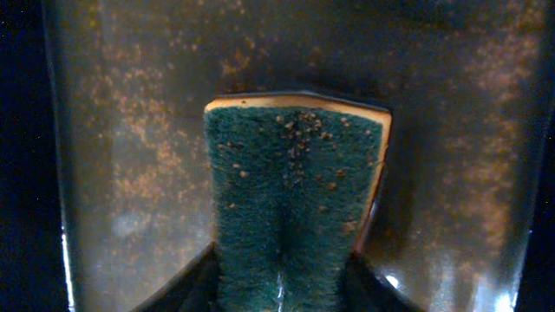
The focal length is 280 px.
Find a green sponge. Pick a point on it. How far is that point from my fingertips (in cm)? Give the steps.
Where the fingertips would meet: pixel (277, 256), depth ≈ 9.5 cm
Green sponge: pixel (291, 208), depth ≈ 7.6 cm
Ahead = object depth - fingertip depth = 7.6 - 9.5 = -1.9 cm
Right of the fingertips ≈ 0.4 cm
Down from the fingertips ≈ -2.0 cm
Straight-line distance = sqrt(ahead^2 + right^2 + down^2) = sqrt((-1.9)^2 + 0.4^2 + (-2.0)^2) = 2.8 cm
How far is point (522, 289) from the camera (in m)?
0.093
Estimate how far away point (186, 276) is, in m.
0.068
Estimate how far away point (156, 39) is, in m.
0.102
